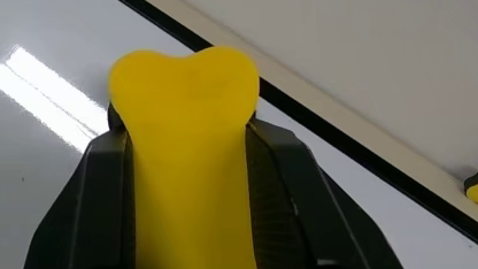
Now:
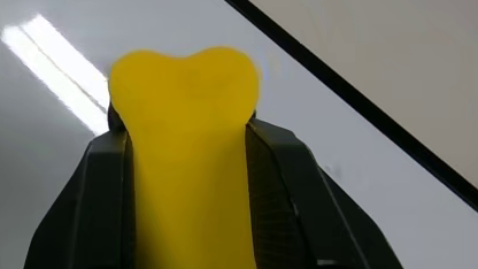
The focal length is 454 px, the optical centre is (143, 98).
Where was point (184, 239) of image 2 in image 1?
moved
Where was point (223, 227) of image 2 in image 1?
moved
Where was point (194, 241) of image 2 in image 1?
moved
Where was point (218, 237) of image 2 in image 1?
moved
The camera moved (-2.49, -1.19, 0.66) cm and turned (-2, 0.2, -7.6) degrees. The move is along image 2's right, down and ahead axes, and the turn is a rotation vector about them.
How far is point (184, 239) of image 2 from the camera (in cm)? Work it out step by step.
Match in image 1: it moved, so can't triangulate
Depth ≈ 8.8 cm
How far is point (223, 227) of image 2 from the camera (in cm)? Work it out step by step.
Match in image 1: it moved, so can't triangulate
Depth ≈ 8.9 cm
